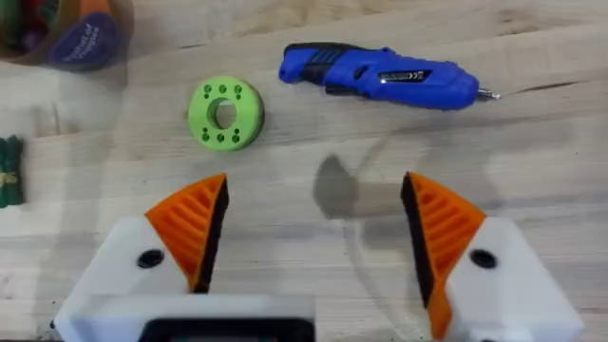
Work out how long the blue screwdriver located at (380, 77) is. (in millimeters)
It's about 216 millimeters long.
need width of the blue screwdriver located at (380, 77)
(in millimeters)
Around 49 millimeters, I'd say.
Guess how far the blue screwdriver located at (380, 77) is from the lens. (in millimeters)
Maybe 343 millimeters.
